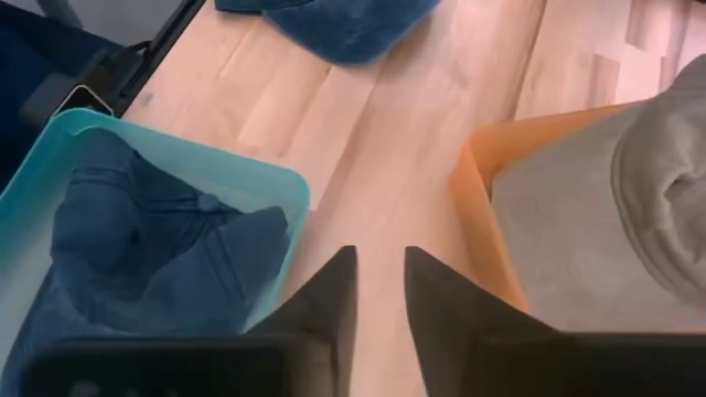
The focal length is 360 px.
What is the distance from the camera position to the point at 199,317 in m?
0.23

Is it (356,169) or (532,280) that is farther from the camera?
(356,169)

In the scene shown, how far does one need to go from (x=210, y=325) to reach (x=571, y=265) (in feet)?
0.78

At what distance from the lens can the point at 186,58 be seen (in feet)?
1.11

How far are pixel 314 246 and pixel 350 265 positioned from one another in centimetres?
20.3

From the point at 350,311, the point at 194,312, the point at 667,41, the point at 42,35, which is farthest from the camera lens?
the point at 42,35

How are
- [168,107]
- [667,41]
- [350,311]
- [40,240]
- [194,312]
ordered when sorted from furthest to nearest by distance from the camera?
[667,41] → [168,107] → [40,240] → [194,312] → [350,311]

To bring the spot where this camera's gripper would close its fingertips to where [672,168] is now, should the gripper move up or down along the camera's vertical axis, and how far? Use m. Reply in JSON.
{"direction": "up", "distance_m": 0.036}

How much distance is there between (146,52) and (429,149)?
0.28 meters

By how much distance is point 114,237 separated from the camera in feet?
0.78

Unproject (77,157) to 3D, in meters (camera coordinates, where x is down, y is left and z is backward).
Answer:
(-0.031, 0.201, -0.260)

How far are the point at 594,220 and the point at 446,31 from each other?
247 millimetres

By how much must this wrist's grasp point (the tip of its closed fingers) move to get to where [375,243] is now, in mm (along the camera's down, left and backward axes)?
(17, -9, -186)

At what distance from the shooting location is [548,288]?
0.23 metres

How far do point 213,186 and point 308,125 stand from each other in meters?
0.10

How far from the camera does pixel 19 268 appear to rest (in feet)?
0.86

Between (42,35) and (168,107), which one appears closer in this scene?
(168,107)

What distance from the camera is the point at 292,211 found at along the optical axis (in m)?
0.26

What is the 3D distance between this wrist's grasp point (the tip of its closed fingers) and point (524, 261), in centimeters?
16.0

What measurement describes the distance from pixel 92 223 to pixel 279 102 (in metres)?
0.18

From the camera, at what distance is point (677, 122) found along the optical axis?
209 mm

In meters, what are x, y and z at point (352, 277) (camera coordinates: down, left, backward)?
(0.018, 0.000, -0.082)

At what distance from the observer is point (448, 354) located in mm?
72

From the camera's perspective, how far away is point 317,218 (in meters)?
0.30

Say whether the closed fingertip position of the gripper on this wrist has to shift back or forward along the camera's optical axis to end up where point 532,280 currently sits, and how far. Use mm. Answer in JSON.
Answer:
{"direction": "forward", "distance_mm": 119}

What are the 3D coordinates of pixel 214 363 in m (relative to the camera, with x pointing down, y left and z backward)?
(0.016, 0.014, -0.035)

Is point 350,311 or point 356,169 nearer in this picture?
point 350,311
